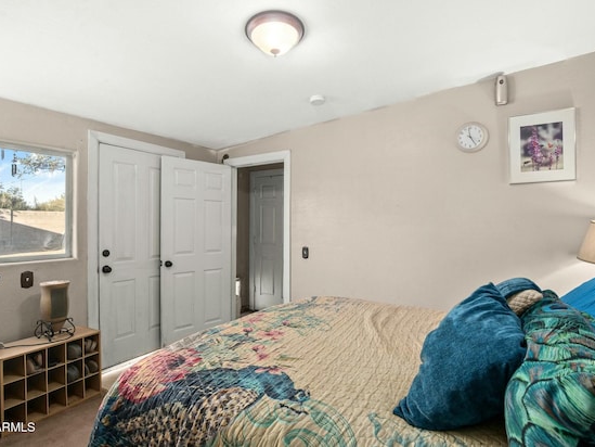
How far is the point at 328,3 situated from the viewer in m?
1.64

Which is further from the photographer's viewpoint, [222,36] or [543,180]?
[543,180]

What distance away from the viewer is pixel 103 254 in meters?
2.91

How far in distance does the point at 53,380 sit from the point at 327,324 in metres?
2.06

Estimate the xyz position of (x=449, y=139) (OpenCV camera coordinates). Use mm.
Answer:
(1223, -676, 2648)

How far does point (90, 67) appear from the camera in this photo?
6.81ft

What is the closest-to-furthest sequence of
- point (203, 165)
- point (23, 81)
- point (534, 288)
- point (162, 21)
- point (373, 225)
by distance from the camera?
point (534, 288) → point (162, 21) → point (23, 81) → point (373, 225) → point (203, 165)

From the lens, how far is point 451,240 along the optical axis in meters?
2.63

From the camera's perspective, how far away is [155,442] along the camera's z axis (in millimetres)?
1096

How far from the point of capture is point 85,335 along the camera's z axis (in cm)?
247

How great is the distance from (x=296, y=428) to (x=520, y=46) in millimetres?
2444

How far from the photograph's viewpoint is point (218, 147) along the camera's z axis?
3873mm

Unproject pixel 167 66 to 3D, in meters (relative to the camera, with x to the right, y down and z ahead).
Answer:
(-0.82, -0.99, 2.13)

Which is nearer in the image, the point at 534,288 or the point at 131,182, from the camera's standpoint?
the point at 534,288

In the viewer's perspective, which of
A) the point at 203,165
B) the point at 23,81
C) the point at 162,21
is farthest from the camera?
the point at 203,165

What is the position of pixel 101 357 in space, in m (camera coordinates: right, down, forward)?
(-1.56, 1.07, 2.71)

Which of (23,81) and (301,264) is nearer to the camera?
(23,81)

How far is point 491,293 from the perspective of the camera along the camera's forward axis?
3.99 feet

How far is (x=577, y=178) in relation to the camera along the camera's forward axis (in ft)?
7.16

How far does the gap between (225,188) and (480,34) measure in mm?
2762

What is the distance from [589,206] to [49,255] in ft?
12.8

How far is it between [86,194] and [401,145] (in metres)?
2.67

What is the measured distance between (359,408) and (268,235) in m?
3.90
